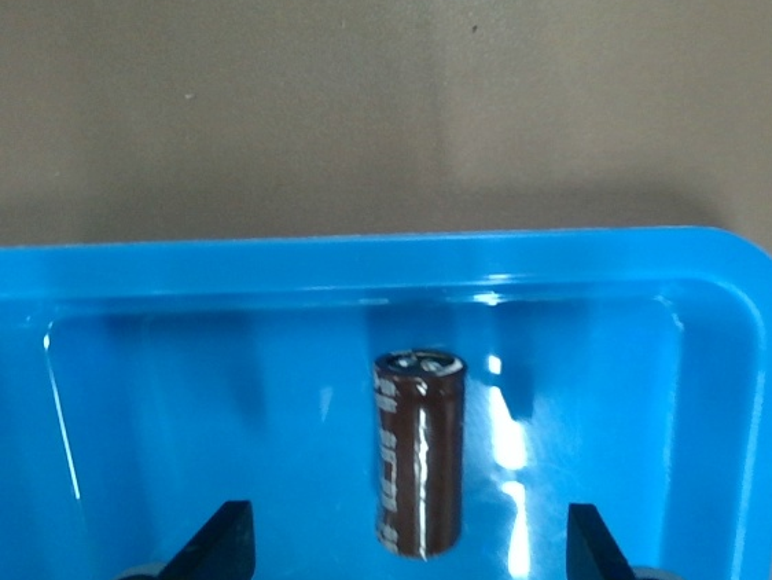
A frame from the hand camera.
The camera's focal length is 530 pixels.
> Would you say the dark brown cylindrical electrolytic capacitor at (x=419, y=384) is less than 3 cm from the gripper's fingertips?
No.
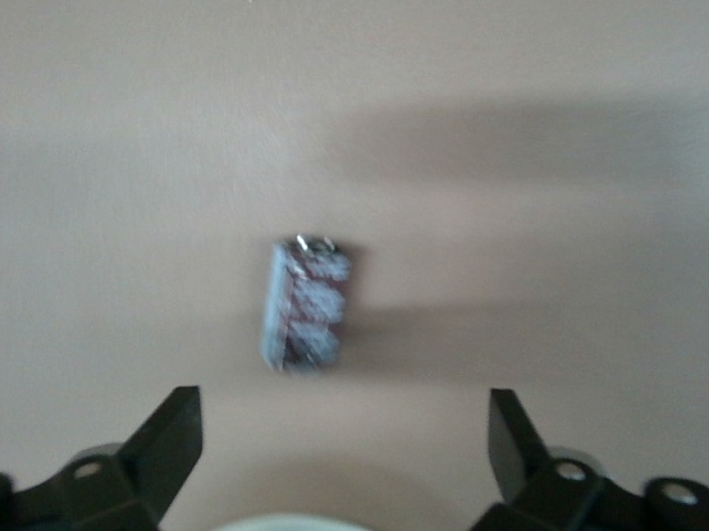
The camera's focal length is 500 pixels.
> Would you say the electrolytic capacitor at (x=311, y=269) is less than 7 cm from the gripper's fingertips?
Yes.
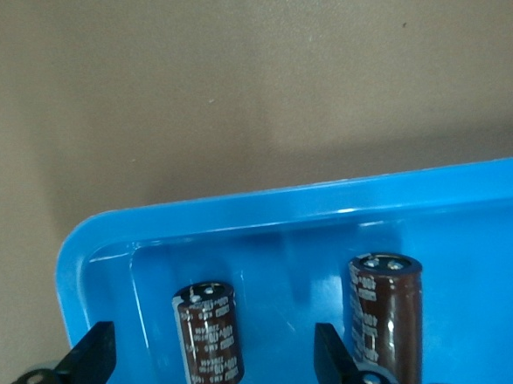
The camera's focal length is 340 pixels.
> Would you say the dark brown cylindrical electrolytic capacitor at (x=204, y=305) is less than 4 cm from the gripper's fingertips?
Yes.
